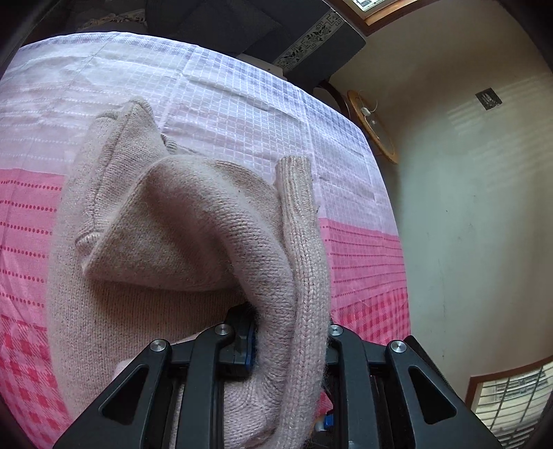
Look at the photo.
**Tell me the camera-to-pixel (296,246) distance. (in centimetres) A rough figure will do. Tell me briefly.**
9cm.

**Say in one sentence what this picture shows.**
A black two-fingered gripper is holding a bunched-up beige knitted garment over a pink, white and pale blue patterned cloth.

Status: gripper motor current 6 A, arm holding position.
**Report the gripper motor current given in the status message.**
6 A

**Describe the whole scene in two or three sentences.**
A wide-angle view looks down on a beige knitted garment, partly folded and pinched up by a black gripper. It lies on a flat surface covered with a cloth that is pale blue and white at the far end and pink nearer the camera. A plain pale wall is on the right, with dark furniture and a round-edged wooden piece beyond the surface.

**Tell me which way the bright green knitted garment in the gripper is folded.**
The knitted garment in the gripper is beige, not bright green.

